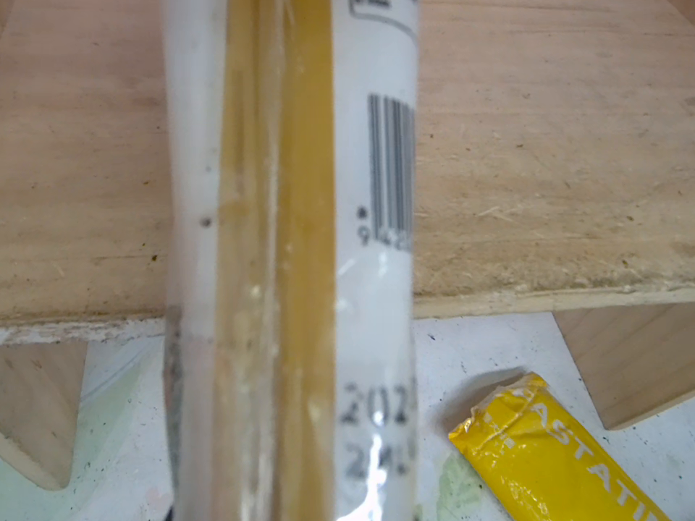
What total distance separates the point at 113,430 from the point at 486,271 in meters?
0.268

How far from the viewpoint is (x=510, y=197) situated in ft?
0.644

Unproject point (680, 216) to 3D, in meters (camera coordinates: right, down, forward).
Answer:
(0.130, -0.018, 0.210)

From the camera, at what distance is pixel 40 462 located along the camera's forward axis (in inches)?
9.84

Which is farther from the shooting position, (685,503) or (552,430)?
(685,503)

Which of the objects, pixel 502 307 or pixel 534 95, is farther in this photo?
pixel 534 95

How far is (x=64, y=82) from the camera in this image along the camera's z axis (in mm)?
177

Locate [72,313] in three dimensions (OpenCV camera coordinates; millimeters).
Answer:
(-80, 14, 135)

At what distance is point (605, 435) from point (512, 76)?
0.277m

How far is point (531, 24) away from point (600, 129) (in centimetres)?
7.6

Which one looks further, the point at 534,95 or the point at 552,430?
the point at 552,430

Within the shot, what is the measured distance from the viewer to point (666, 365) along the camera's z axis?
0.347 metres

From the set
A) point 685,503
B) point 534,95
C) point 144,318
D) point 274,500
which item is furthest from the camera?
point 685,503

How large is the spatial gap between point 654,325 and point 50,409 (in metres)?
0.373

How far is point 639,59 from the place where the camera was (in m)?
0.267

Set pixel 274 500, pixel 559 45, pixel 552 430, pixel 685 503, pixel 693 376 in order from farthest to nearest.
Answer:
pixel 685 503 > pixel 552 430 > pixel 693 376 > pixel 559 45 > pixel 274 500

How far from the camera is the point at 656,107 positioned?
247mm

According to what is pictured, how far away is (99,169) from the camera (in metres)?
0.161

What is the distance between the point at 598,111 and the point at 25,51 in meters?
0.256

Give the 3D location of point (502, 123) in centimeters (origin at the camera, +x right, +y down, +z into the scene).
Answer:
(6.6, -5.8, 21.8)

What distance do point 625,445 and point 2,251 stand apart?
419mm

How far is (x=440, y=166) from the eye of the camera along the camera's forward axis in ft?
0.644

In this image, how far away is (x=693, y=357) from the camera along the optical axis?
0.329 m
